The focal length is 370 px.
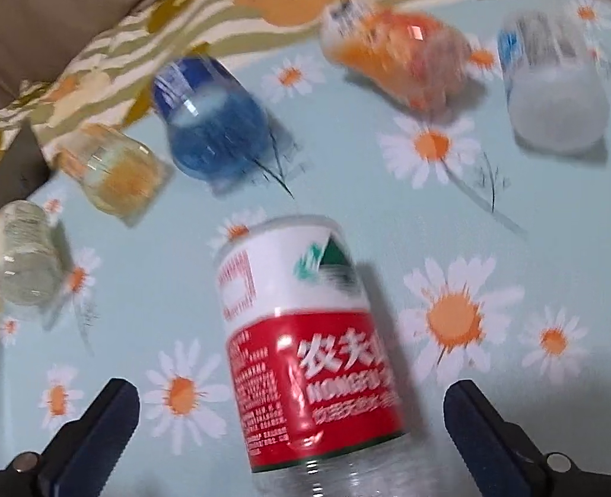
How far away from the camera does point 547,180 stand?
0.169m

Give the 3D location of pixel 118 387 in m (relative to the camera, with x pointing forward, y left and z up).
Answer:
(0.092, 0.055, -0.040)

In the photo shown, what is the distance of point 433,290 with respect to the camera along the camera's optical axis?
0.169m

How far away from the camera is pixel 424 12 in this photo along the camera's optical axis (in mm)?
262

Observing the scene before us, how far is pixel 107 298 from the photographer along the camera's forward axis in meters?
0.242

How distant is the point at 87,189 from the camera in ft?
0.761

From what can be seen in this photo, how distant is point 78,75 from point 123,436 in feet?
4.147

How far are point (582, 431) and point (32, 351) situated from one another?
0.405 m

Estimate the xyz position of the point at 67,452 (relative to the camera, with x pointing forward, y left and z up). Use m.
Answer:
(0.062, 0.056, -0.047)

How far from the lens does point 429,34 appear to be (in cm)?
16.5

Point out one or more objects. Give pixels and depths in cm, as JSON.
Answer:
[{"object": "daisy tablecloth", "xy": [553, 244], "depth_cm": 15.5}]

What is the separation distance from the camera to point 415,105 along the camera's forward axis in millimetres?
202

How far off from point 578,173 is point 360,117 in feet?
0.467

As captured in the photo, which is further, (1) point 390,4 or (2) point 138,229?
(1) point 390,4

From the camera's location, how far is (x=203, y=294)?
8.38 inches

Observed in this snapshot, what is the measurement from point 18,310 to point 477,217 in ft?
1.339

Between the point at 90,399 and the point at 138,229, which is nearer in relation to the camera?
the point at 90,399

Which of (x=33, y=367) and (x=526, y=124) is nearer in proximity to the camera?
(x=526, y=124)
